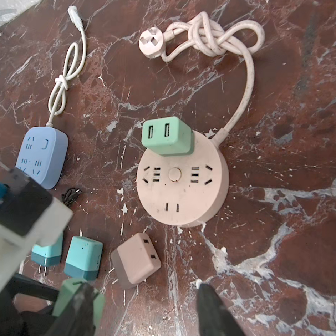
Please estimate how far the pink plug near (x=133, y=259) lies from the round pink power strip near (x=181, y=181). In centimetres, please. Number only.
9.7
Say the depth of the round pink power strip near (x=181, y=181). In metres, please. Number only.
0.256
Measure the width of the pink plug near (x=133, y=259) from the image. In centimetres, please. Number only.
5.0
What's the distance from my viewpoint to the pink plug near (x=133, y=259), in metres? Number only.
0.267
